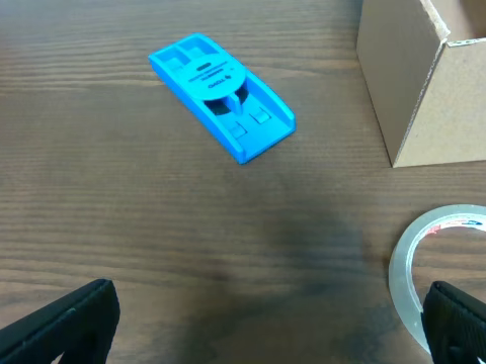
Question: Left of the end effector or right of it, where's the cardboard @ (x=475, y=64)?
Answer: right

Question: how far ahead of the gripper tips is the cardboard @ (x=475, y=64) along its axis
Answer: 3.7 inches

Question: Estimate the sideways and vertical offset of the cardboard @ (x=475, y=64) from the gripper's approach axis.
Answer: right by 3.9 inches / up by 2.2 inches

